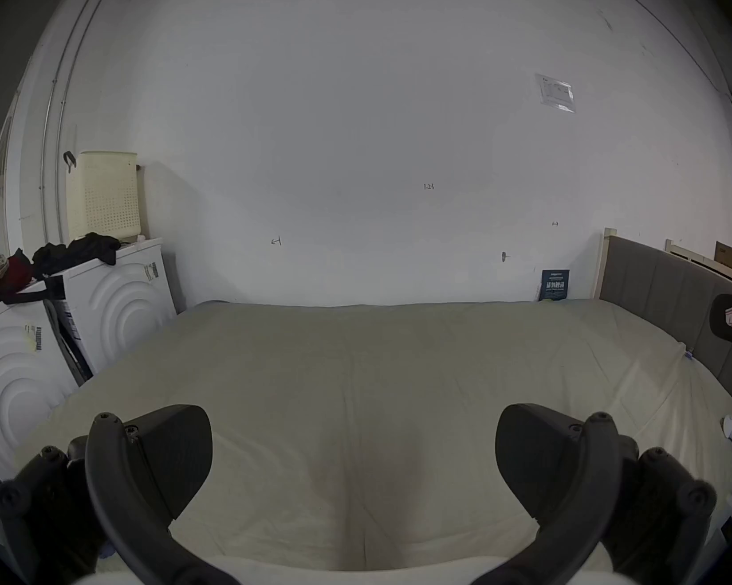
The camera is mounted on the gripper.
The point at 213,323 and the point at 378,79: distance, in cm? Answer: Straight line: 115.0 cm.
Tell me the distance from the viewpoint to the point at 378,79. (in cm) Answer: Around 75.9 cm.
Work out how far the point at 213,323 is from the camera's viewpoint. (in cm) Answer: Estimated at 83.4 cm.
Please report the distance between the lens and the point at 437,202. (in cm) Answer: The depth is 92.2 cm.
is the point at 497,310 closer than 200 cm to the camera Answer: Yes.
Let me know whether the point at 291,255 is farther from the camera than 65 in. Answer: No.
